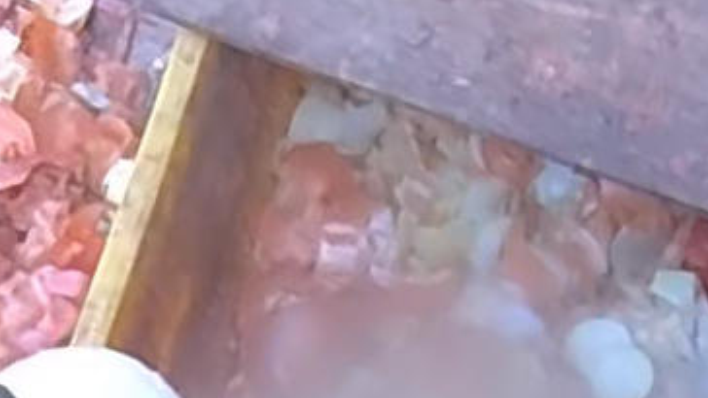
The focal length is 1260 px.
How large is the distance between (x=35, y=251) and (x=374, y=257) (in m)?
0.301

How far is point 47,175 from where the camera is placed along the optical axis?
0.925 metres

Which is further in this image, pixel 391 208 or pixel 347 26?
pixel 391 208

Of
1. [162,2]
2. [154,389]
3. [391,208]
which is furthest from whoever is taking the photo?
[391,208]

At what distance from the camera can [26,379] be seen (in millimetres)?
328

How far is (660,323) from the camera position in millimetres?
730

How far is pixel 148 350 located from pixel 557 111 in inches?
9.24

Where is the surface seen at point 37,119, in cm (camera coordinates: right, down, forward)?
(-22.6, -5.8, 93.0)

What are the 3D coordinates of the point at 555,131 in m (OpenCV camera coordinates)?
(0.098, -0.033, 0.608)

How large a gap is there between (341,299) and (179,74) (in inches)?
6.53

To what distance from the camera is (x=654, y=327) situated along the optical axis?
0.730m

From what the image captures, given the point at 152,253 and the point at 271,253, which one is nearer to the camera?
the point at 152,253

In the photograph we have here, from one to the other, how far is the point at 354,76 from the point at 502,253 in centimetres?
17.3

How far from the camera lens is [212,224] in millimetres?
715

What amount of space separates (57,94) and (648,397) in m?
0.509

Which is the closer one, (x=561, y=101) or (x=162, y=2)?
(x=561, y=101)

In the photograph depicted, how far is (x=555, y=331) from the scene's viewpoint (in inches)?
28.63

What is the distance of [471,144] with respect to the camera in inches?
30.87

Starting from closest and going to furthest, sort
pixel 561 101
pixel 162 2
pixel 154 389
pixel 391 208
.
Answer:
pixel 154 389
pixel 561 101
pixel 162 2
pixel 391 208

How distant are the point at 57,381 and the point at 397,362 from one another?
0.407 meters

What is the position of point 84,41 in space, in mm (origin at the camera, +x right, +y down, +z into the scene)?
(-213, -126, 1024)

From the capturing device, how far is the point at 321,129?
2.675ft

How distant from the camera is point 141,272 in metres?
0.621
